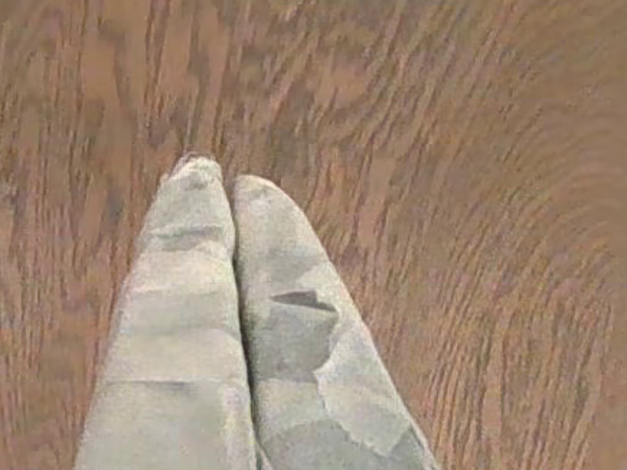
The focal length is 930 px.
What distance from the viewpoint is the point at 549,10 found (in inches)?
24.48

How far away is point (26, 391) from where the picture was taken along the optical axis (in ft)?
1.835

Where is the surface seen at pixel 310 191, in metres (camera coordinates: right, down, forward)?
(-0.004, -0.027, 0.593)

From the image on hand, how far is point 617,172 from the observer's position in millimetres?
639

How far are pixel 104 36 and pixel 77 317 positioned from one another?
0.174m

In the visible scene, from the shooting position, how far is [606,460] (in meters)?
0.648

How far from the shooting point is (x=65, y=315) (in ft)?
1.845

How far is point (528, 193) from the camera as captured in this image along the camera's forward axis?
0.626 meters

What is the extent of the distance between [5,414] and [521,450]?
33.3 cm

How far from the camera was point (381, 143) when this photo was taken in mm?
602

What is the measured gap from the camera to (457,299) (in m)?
0.619

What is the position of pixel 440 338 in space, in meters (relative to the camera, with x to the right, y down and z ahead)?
(0.077, 0.066, 0.618)

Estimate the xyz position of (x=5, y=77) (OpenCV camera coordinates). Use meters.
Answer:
(-0.188, -0.097, 0.548)

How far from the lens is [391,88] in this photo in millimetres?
601
